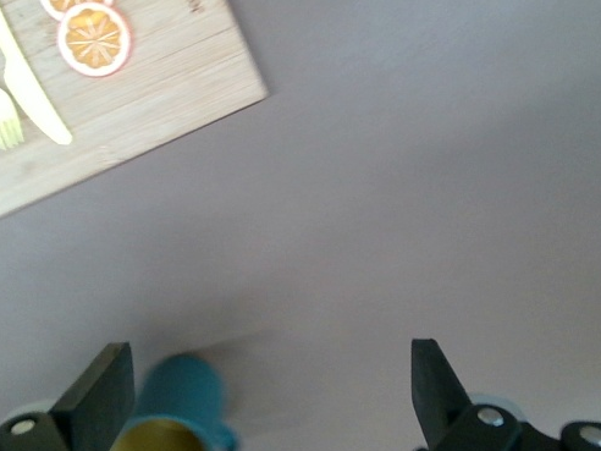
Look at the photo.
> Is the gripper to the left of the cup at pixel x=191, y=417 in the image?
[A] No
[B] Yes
A
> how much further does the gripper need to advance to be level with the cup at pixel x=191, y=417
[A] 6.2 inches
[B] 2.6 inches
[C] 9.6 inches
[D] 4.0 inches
A
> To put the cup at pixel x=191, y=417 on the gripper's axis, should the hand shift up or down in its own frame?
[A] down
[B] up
A
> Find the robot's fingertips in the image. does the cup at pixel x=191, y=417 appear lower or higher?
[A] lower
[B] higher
A
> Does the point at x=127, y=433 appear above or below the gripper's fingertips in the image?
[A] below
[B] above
A
